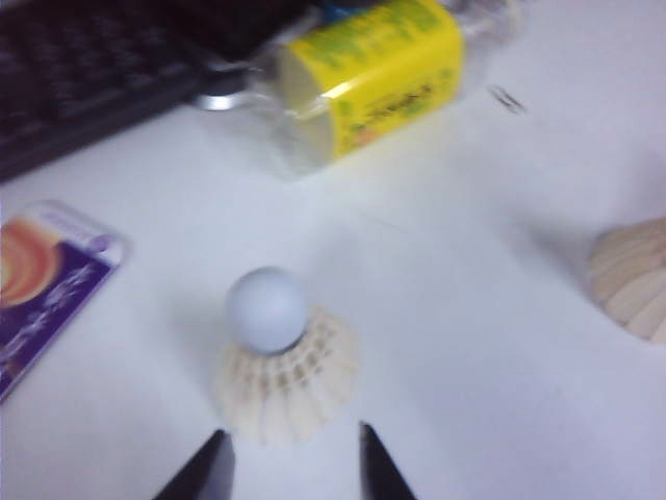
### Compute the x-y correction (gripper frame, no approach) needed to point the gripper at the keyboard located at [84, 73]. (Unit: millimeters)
left by 142 millimetres; up by 36 millimetres

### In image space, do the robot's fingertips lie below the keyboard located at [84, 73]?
yes

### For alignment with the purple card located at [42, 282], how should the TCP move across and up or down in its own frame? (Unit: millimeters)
left by 140 millimetres; down by 48 millimetres

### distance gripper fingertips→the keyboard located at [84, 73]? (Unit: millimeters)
268 millimetres

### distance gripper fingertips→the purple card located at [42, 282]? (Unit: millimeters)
197 millimetres

